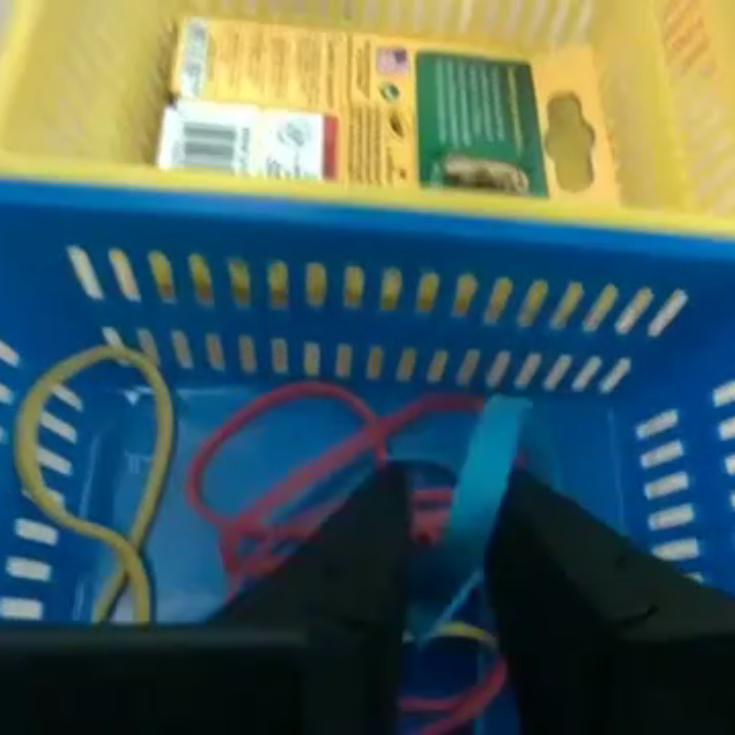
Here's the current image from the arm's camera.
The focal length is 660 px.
To aim directly at the blue basket near column 660, row 333, the end effector must shift, in its own camera frame, up.
The approach depth from the fingertips to the yellow basket near column 709, row 154 is about 0.059 meters.
The horizontal and vertical correction to target the yellow basket near column 709, row 154 is 0.061 meters to the right and 0.051 meters up.
The TCP must translate sideways to align with the blue basket near column 660, row 333, by 0.046 meters to the right.
Along the tool axis, the blue basket near column 660, row 333 sits beyond the tool tip by 0.036 meters.
